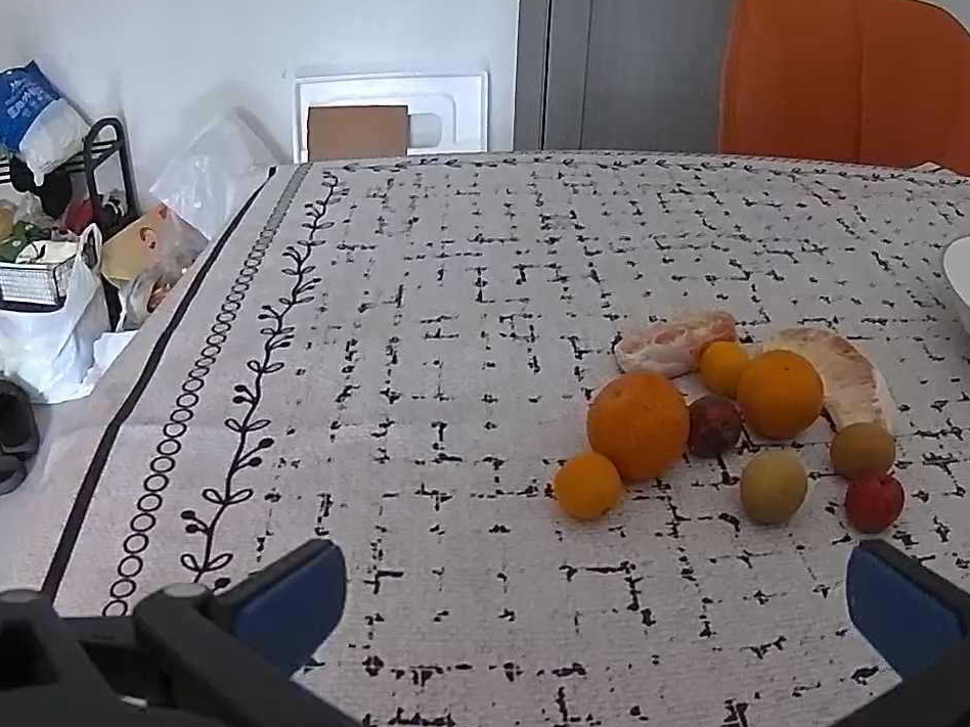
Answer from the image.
Hey, how wide's the small yellow fruit at 587,488 in cm? Just the number.
2.5
How far back from the lens is the red fruit at 872,497 in cm? Just the number.
28.0
What's the range from the camera to the rack in cm? Just the number.
150.0
